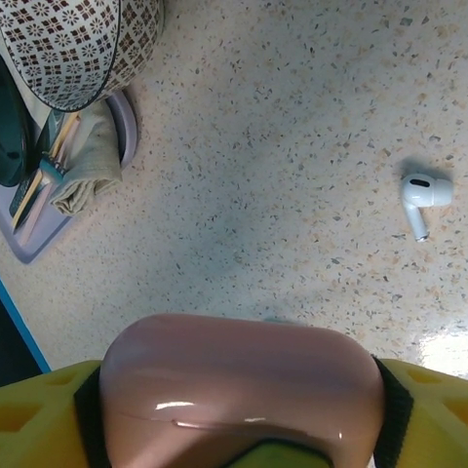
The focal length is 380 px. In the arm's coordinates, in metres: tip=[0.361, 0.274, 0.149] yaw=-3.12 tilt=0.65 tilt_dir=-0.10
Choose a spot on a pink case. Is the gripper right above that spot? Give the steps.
Pink case: pixel (238, 380)
Spot straight below the gripper: (240, 379)
Error right in the image: about 0.009 m
Error up in the image: about 0.015 m
Image right, in the arm's axes = (cos(yaw), sin(yaw)) = (cos(-3.12), sin(-3.12)) = (-1.000, -0.022)
Image up, in the arm's axes = (-sin(yaw), cos(yaw)) = (0.022, -1.000)
Move = error right * image right + error up * image up = 0.009 * (-1.000, -0.022) + 0.015 * (0.022, -1.000) = (-0.009, -0.015) m
Target = tip + move = (0.361, 0.274) + (-0.009, -0.015) = (0.352, 0.259) m
Distance to move = sqrt((-0.009)^2 + (-0.015)^2) = 0.017 m
Lined up (within 0.02 m)? 0.017 < 0.02, so yes
